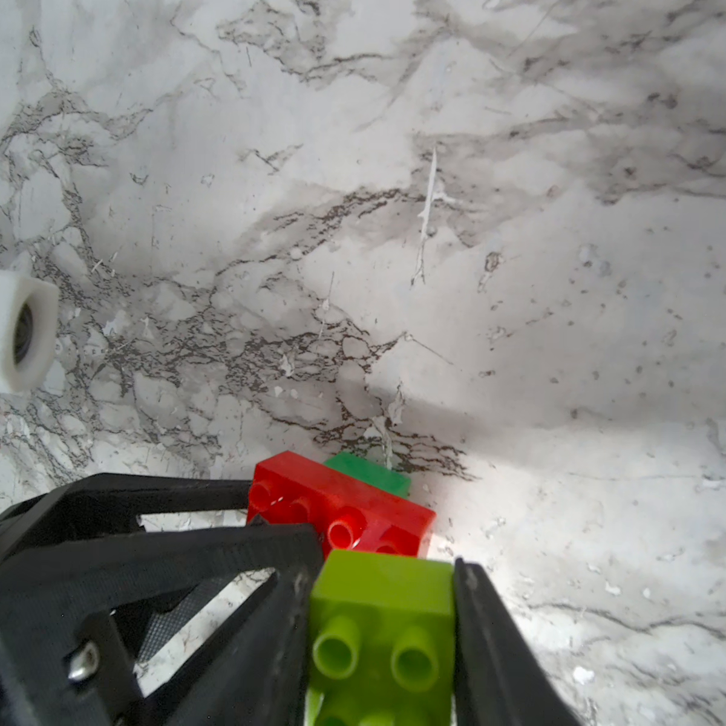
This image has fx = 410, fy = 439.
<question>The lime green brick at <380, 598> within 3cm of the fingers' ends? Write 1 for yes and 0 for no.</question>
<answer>1</answer>
